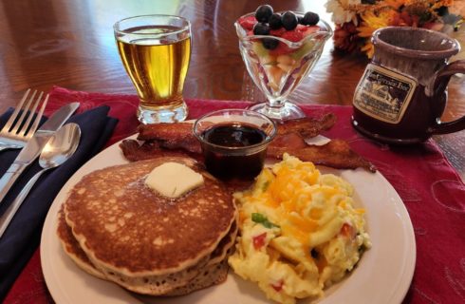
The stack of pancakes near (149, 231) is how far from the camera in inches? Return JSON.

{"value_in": 16.3}

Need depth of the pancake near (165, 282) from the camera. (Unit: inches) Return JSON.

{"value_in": 15.9}

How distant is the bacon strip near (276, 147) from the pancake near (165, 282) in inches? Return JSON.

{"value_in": 7.2}

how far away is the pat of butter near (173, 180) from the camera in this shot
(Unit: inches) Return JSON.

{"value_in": 17.6}

